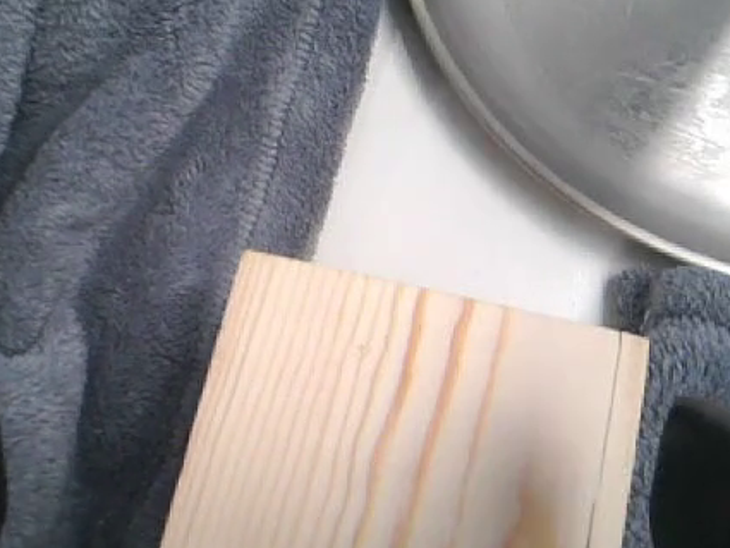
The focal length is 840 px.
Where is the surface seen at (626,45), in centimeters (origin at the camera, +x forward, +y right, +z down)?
(26.3, 7.9, -7.0)

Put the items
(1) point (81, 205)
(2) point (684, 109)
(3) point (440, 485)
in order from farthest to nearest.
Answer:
(2) point (684, 109), (1) point (81, 205), (3) point (440, 485)

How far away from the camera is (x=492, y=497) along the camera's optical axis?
15.4cm

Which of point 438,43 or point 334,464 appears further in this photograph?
point 438,43

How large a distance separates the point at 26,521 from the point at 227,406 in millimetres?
65

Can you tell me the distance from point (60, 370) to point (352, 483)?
92mm

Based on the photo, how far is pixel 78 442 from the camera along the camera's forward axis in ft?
0.732

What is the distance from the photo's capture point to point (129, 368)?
230 millimetres

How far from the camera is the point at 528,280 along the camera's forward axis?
0.812 ft

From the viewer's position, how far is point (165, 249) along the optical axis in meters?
0.239

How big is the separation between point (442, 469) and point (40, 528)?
9.6cm

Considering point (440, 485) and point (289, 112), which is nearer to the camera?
point (440, 485)

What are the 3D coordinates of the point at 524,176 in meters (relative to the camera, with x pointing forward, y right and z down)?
(0.255, 0.047, -0.029)

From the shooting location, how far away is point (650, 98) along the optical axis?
25.9 centimetres

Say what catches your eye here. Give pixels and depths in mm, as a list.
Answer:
- silver plate [646,59]: 262 mm
- blue-grey towel [115,143]: 228 mm
- wooden cube [404,502]: 154 mm

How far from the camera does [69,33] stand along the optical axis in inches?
9.05

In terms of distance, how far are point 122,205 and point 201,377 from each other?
53mm

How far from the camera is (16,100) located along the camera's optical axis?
222 mm
